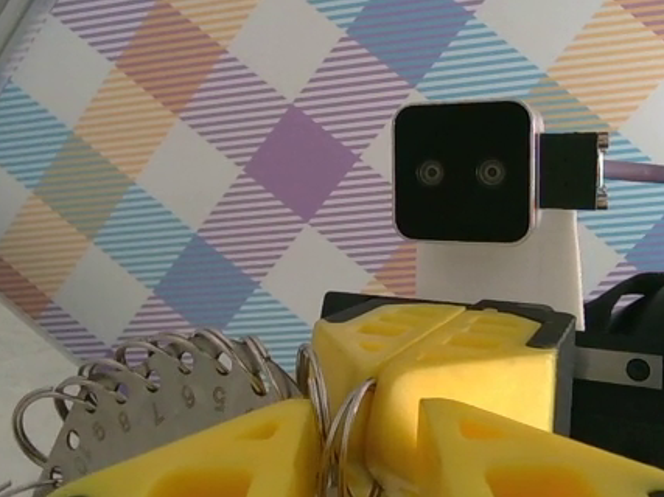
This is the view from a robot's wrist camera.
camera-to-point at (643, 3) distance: 0.524 metres
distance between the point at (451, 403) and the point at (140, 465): 0.042 metres
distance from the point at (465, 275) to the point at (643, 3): 0.471 metres
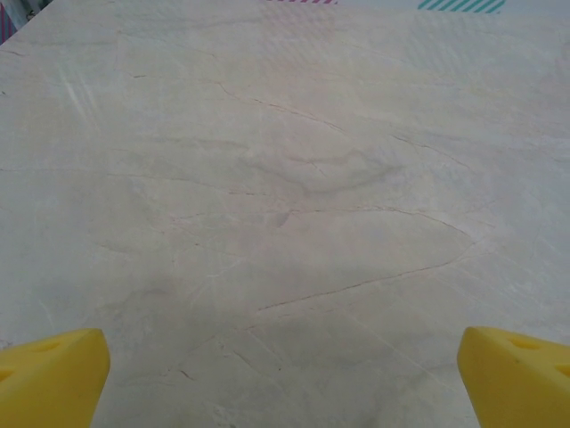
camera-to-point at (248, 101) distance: 0.255 metres
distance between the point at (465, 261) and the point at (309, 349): 0.092 metres
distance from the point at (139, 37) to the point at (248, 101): 0.142 metres
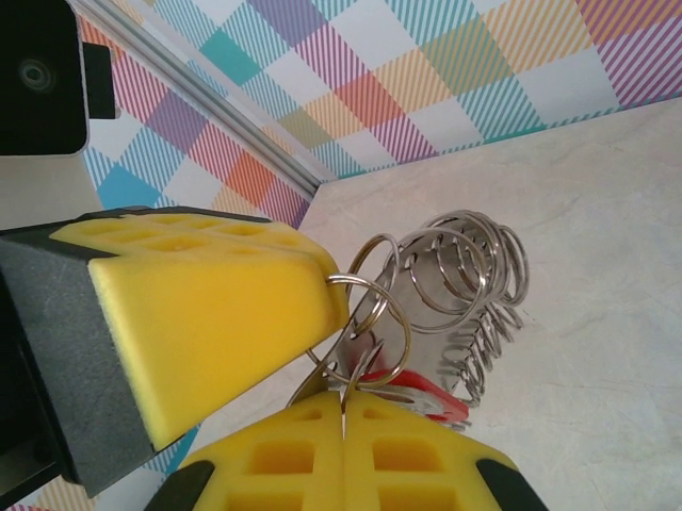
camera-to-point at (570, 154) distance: 0.484 metres
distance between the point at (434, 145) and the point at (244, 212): 0.401 metres
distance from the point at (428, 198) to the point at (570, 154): 0.196 metres
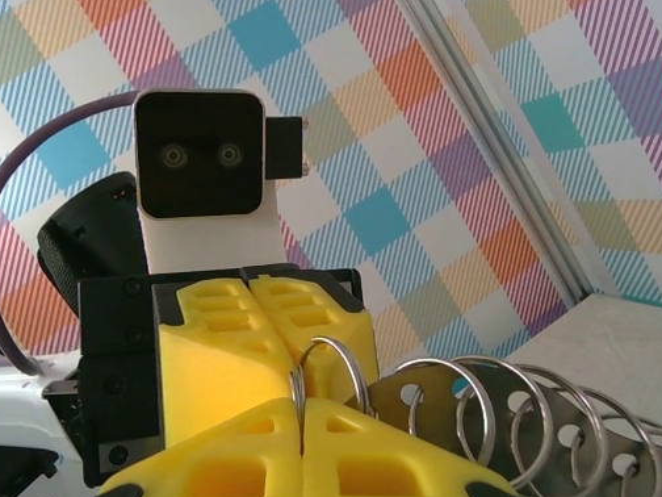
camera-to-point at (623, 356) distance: 0.718 metres
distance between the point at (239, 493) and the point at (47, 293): 0.795 metres
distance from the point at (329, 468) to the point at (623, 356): 0.766 metres
